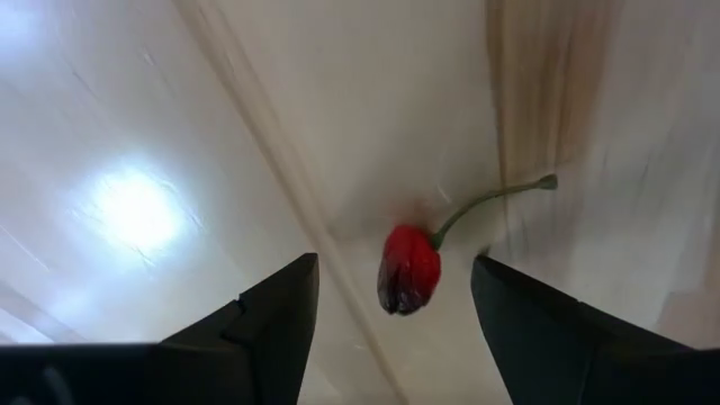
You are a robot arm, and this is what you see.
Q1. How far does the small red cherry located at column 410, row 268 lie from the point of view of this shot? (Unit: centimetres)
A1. 10.3 centimetres.

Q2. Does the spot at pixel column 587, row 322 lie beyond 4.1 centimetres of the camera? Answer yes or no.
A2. Yes.

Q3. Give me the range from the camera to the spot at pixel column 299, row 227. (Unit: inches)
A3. 4.4 inches.

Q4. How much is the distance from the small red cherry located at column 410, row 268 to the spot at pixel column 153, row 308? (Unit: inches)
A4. 4.3 inches.

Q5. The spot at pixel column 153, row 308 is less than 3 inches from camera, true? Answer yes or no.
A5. No.

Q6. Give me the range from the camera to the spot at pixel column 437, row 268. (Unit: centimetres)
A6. 10.7 centimetres.

